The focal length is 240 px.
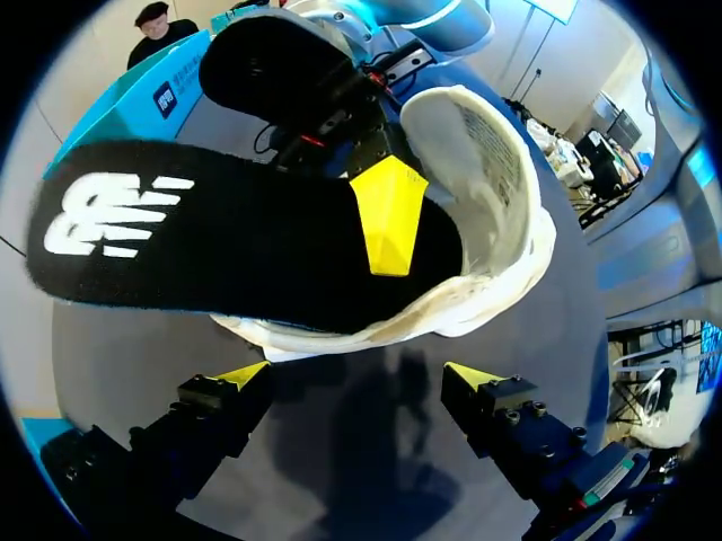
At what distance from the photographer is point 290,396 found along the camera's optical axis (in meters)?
0.171

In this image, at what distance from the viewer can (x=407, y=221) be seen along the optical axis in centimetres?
8.2

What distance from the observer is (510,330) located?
200 mm

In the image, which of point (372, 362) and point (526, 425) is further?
point (372, 362)

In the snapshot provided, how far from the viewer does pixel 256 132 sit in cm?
25.6

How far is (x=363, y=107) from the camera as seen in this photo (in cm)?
9.0

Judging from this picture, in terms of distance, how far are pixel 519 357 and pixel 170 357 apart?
1.133 feet

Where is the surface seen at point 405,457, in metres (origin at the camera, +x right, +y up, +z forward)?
(0.040, -0.157, 0.160)

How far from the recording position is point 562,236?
9.59 inches

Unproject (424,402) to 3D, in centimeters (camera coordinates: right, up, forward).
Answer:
(5.6, -10.8, 17.7)

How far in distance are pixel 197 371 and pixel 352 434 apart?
0.147 meters

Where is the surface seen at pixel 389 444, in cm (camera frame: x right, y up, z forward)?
(2.6, -14.2, 16.4)

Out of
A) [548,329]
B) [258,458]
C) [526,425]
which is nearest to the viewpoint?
[526,425]

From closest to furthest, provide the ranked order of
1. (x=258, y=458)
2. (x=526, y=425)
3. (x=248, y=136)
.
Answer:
(x=526, y=425)
(x=258, y=458)
(x=248, y=136)

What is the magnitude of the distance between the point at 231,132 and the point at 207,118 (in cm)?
9.1

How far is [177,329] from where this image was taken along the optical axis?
6.97 inches

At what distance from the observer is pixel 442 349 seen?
0.191 m

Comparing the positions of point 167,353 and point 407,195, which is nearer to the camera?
point 407,195

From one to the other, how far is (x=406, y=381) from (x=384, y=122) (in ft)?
0.600

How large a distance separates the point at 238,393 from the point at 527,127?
7.935 feet

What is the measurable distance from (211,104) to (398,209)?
0.449m

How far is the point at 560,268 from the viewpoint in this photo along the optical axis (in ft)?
0.744

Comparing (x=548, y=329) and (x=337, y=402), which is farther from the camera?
(x=548, y=329)
